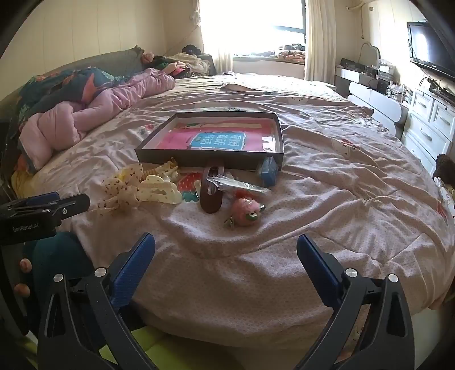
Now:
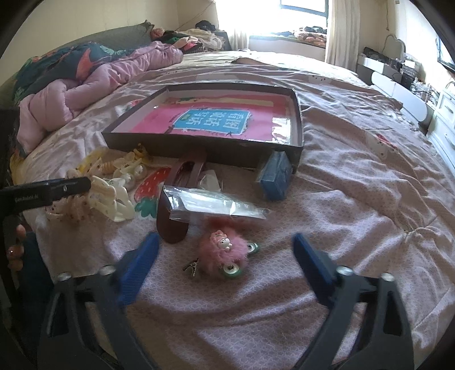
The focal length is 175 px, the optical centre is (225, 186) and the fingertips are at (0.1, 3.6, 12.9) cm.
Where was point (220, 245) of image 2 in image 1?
[245, 202]
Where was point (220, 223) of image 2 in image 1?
[242, 194]
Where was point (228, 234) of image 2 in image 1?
[248, 198]
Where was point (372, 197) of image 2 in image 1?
[333, 178]
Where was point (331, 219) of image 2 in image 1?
[306, 192]
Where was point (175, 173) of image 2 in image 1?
[207, 173]
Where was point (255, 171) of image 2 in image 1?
[255, 171]
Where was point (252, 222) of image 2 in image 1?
[259, 194]
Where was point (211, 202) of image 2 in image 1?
[236, 184]
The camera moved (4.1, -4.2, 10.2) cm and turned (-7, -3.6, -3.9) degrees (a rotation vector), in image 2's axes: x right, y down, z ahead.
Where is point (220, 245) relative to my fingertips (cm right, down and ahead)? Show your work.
Same point in image 1: (245, 202)
Lens distortion: small
Corrected for the turn = (245, 202) rotated by (7, 3.6, 3.9) degrees = (256, 182)
Disparity in y = 182 - 245 = -63 px
Pixels from centre = 182 - 186 = -4 px
Depth = (focal length * move down - pixels from centre * move ahead) / disparity = (175 * (-4.2) - (-4) * 10.2) / (-63) = (-735 - (-40.8)) / (-63) = -694.2 / (-63) = 11.0 cm
Right of the camera = (x - centre x) * depth / focal length = (220 - 225) * 11.0 / 175 = -0.3 cm
Down from the camera = (y - centre y) * depth / focal length = (245 - 186) * 11.0 / 175 = 3.7 cm
From the fingertips = (right, down, depth) - fingertips = (-0.3, 3.7, 11.0) - (0.1, 3.6, 12.9) = (-0.4, 0.1, -1.9) cm
Between the fingers? yes
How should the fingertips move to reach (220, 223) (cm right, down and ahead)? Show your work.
Same point in image 1: (242, 194)
Lens distortion: small
Corrected for the turn = (242, 194) rotated by (7, 3.6, 3.9) degrees = (253, 174)
Disparity in y = 174 - 223 = -49 px
Pixels from centre = 174 - 186 = -12 px
Depth = (focal length * move down - pixels from centre * move ahead) / disparity = (175 * (-4.2) - (-12) * 10.2) / (-49) = (-735 - (-122.4)) / (-49) = -612.6 / (-49) = 12.5 cm
Right of the camera = (x - centre x) * depth / focal length = (220 - 225) * 12.5 / 175 = -0.4 cm
Down from the camera = (y - centre y) * depth / focal length = (223 - 186) * 12.5 / 175 = 2.6 cm
From the fingertips = (right, down, depth) - fingertips = (-0.4, 2.6, 12.5) - (0.1, 3.6, 12.9) = (-0.5, -1.0, -0.4) cm
Between the fingers? maybe
